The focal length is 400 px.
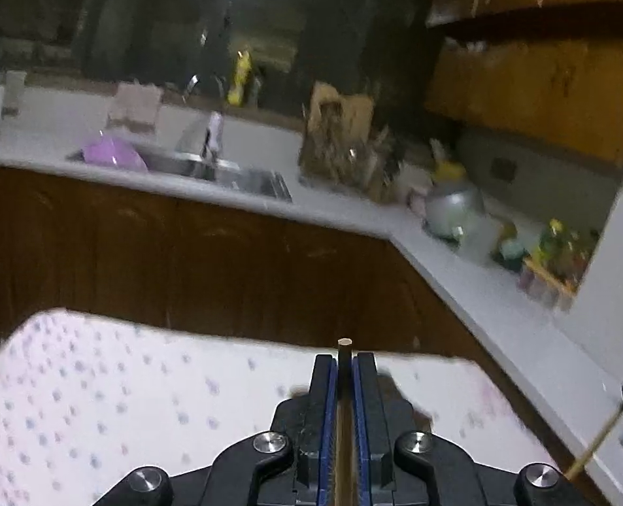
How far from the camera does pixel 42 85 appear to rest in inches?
56.32

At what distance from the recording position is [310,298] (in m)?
1.422

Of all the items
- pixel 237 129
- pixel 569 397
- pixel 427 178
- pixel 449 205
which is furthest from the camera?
pixel 427 178

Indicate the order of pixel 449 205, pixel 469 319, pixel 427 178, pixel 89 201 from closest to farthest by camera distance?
pixel 469 319, pixel 89 201, pixel 449 205, pixel 427 178

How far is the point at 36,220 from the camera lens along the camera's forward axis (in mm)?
1133

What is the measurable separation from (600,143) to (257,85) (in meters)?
1.357

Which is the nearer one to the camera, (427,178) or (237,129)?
(237,129)

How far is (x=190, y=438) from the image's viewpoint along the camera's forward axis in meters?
0.425

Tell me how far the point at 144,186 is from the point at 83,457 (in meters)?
0.970

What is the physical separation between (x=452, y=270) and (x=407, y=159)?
882 mm

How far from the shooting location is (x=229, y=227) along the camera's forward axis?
4.190ft

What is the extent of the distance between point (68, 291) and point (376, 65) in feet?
5.502

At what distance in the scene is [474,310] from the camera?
0.892 metres

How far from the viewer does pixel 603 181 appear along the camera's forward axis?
1.078 m

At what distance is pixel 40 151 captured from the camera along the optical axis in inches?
46.45

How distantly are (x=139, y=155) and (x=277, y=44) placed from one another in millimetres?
816

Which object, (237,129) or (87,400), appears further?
(237,129)

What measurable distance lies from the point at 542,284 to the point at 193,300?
44.48 inches

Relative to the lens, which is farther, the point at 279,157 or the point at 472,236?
the point at 279,157

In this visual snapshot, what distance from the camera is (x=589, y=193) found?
1130 mm

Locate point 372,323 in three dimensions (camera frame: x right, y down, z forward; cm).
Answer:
(21.1, 24.5, 137.0)

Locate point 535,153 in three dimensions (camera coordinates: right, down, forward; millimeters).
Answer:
(905, -414, 1427)

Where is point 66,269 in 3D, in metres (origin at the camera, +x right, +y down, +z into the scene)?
(-0.856, 0.052, 1.219)
